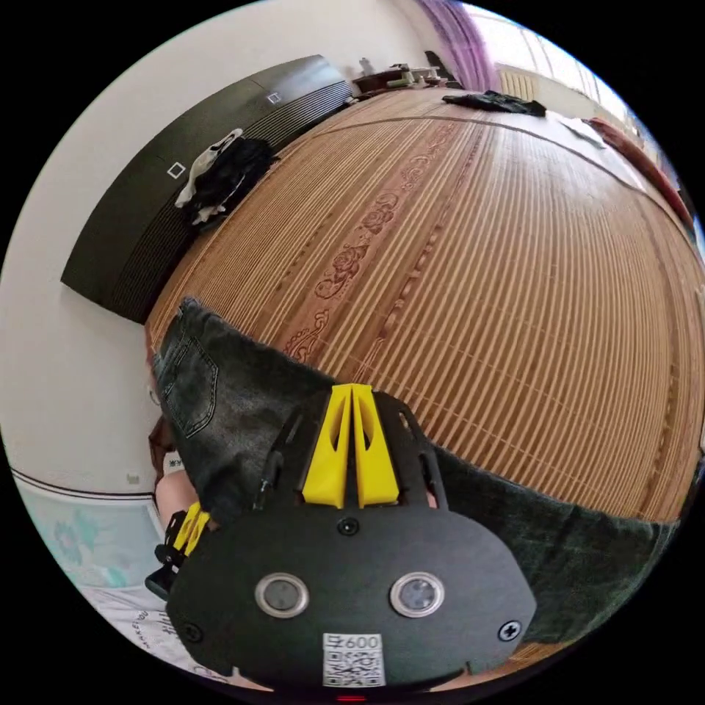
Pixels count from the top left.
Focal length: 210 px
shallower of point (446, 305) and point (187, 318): point (446, 305)
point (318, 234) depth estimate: 41 cm
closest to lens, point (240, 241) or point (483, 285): point (483, 285)
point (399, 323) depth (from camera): 30 cm
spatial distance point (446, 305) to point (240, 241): 63 cm
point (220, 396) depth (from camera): 37 cm
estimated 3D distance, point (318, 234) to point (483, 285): 35 cm
